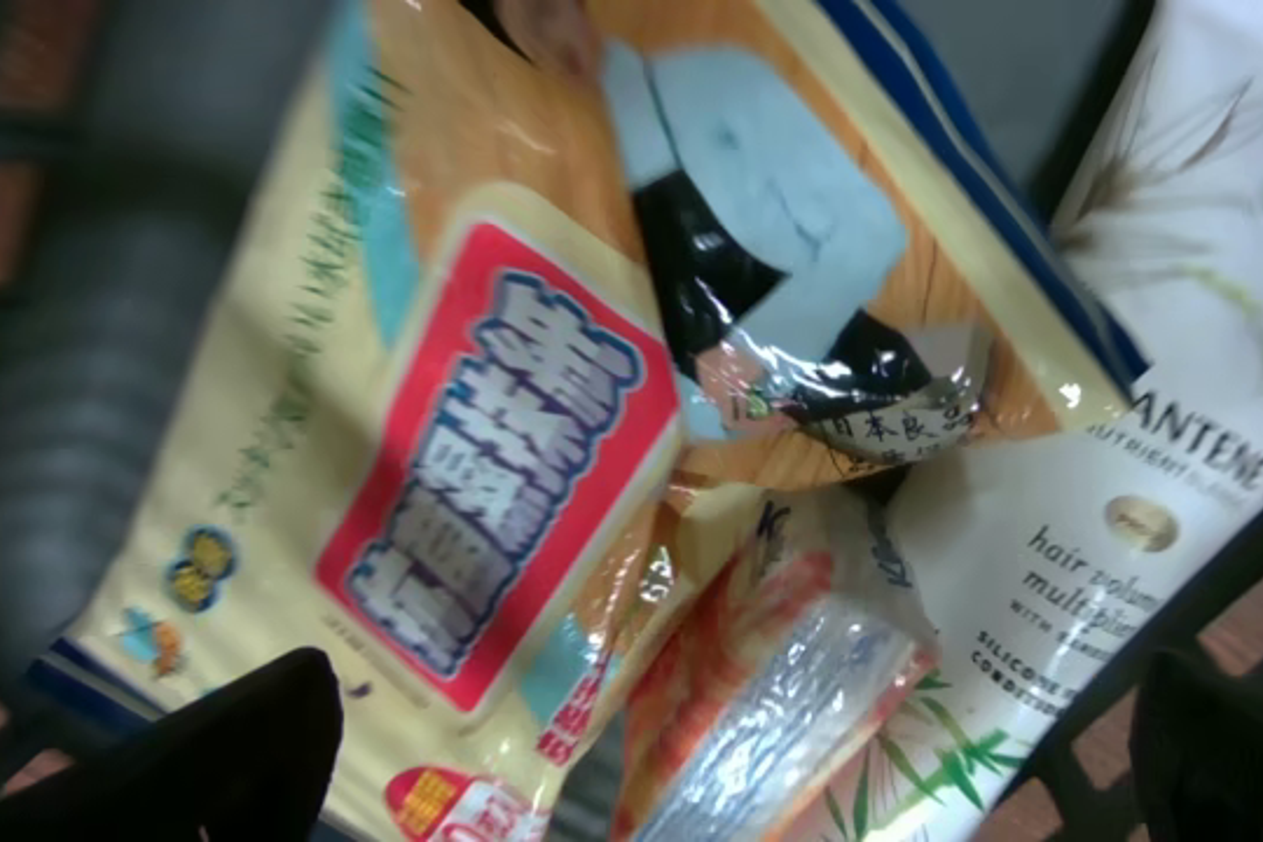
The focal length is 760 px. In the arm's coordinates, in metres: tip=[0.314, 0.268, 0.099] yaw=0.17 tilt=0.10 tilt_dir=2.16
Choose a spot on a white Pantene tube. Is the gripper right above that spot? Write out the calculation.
White Pantene tube: pixel (1261, 223)
Going straight down, the gripper lands at: (727, 518)
Gap right in the image ≈ 0.086 m
Gap up in the image ≈ 0.054 m
Image right, in the arm's axes = (cos(yaw), sin(yaw)) = (cos(0.17), sin(0.17)) = (0.986, 0.169)
Image up, in the arm's axes = (-sin(yaw), cos(yaw)) = (-0.169, 0.986)
Move = gap right · image right + gap up · image up = 0.086 · (0.986, 0.169) + 0.054 · (-0.169, 0.986) = (0.076, 0.068) m
Target = tip + move = (0.314, 0.268) + (0.076, 0.068) = (0.390, 0.336) m
Distance to move = √(0.076² + 0.068²) = 0.102 m
Lined up (within 0.02 m)? 0.102 ≥ 0.02, so no
